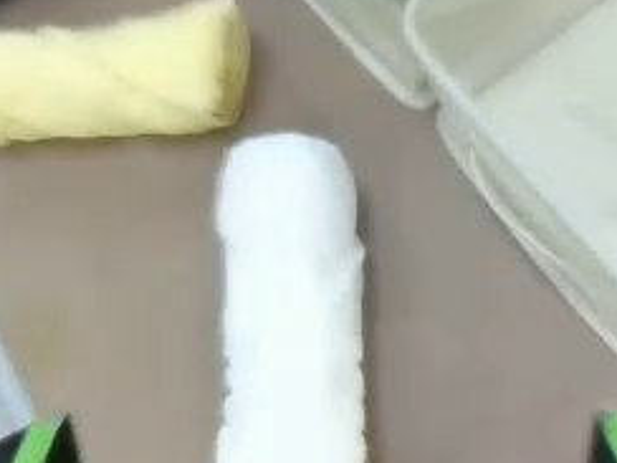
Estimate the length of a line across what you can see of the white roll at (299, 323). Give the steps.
Real size ≈ 7.9 cm
Endpoints: (221, 323), (362, 323)
Size in the image = 362 - 221 = 141 px
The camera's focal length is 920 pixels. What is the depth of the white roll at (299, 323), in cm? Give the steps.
Depth = focal length × real size / size in the image = 920 × 7.9 / 141 = 51.5 cm
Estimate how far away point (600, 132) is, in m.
0.560
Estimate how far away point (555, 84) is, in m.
0.577
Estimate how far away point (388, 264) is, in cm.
57.1
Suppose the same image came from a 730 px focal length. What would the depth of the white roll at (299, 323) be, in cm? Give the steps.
Depth = focal length × real size / size in the image = 730 × 7.9 / 141 = 40.9 cm
